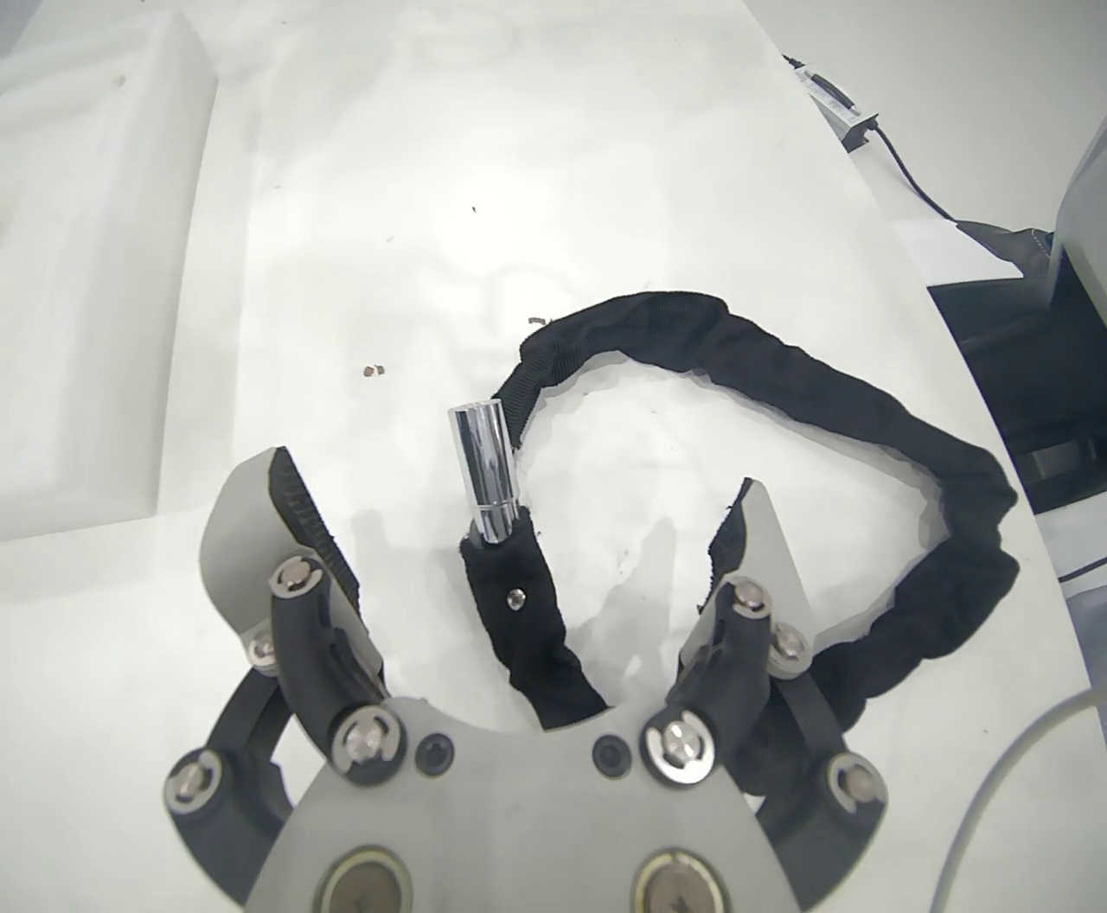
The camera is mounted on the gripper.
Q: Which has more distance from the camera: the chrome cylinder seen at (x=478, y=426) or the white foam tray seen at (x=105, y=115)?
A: The white foam tray
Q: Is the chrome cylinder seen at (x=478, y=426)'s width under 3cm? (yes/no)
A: Yes
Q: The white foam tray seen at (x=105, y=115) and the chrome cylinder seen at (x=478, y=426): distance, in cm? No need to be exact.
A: 26cm
